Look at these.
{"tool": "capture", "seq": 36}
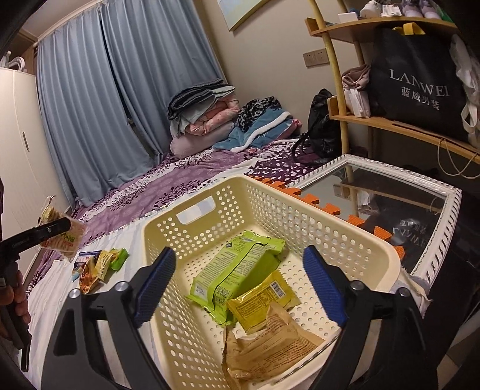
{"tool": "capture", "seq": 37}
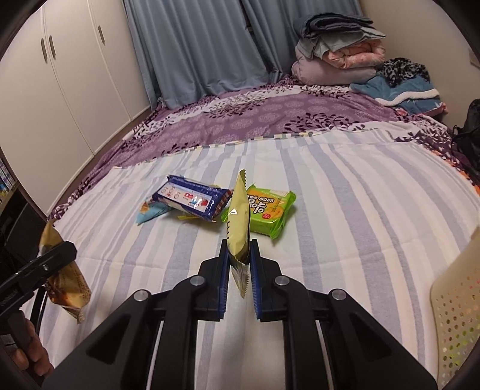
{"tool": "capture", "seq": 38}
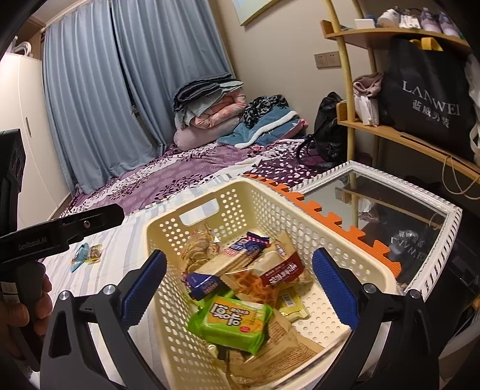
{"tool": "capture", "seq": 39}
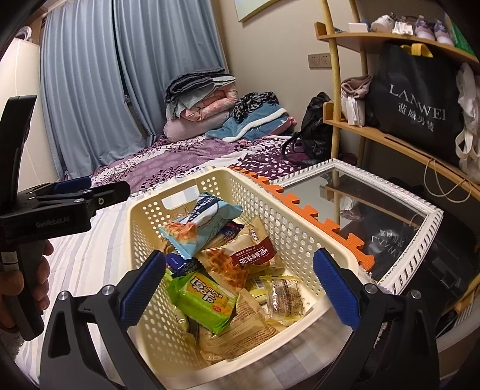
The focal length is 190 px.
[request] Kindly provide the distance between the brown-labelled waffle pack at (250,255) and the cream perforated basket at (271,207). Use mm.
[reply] Somewhere around 65 mm.
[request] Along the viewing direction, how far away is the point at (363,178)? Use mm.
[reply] I'd say 433 mm.
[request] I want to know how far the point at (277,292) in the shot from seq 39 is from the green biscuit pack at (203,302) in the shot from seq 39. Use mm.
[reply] Somewhere around 86 mm.
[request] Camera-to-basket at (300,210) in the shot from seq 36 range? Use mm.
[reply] Somewhere near 199 mm.
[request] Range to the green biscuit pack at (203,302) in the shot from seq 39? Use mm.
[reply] 157 mm from the camera.
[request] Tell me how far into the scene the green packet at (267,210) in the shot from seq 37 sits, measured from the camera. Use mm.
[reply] It's 213 mm away.
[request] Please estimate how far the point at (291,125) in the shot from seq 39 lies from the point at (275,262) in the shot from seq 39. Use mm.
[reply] They're about 1111 mm apart.
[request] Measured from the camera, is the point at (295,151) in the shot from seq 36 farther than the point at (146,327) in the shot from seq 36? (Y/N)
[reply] Y.
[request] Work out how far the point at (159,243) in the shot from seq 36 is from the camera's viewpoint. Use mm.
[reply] Its depth is about 280 mm.
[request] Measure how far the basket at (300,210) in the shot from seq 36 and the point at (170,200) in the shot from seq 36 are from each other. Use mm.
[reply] approx 757 mm
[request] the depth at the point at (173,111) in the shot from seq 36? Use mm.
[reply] The point at (173,111) in the shot from seq 36 sits about 1186 mm away.
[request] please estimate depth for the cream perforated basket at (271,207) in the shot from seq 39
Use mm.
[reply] It's roughly 226 mm from the lens.
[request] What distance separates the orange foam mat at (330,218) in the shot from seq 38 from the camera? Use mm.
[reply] 326 mm or so.
